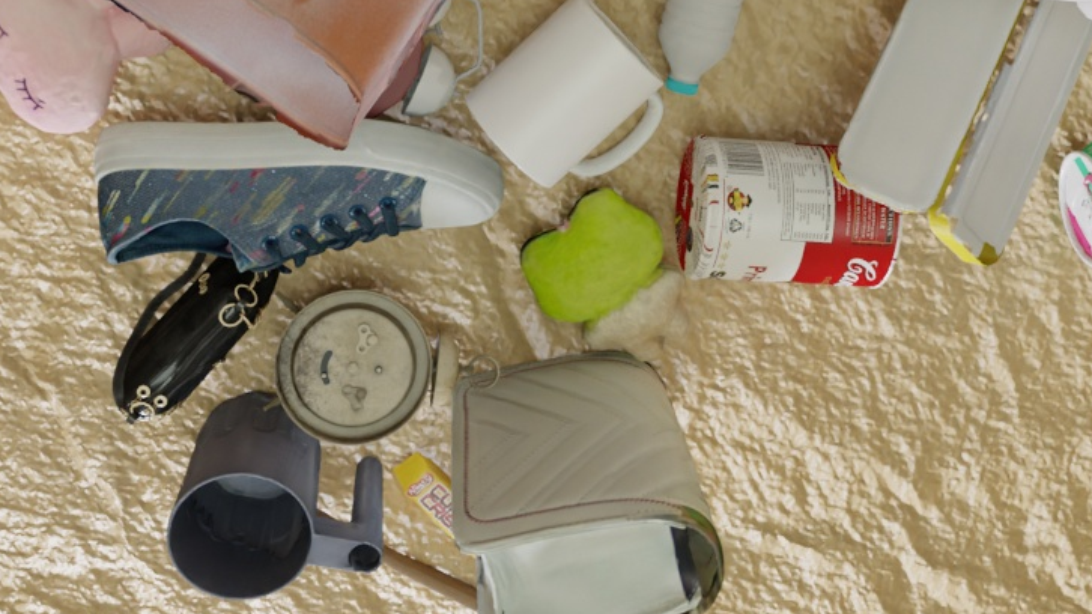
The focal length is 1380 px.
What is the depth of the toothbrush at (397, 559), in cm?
91.1
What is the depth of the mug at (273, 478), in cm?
83.8
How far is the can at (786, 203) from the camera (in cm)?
83.3
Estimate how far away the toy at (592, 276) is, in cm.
85.7
